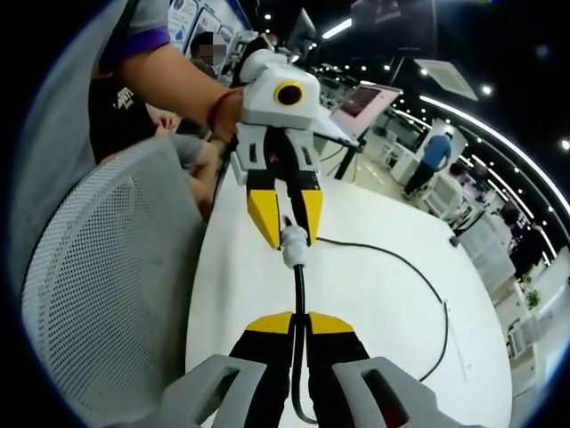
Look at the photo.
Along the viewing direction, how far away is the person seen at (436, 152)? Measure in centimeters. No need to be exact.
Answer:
about 238 centimeters
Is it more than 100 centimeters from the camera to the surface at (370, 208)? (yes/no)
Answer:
no
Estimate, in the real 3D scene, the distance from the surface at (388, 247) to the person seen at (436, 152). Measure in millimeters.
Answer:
about 3189 millimeters
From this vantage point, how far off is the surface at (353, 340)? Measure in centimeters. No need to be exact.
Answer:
about 7 centimeters
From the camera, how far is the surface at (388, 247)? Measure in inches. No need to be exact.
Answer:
about 18 inches
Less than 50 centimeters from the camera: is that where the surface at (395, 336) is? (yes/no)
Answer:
yes
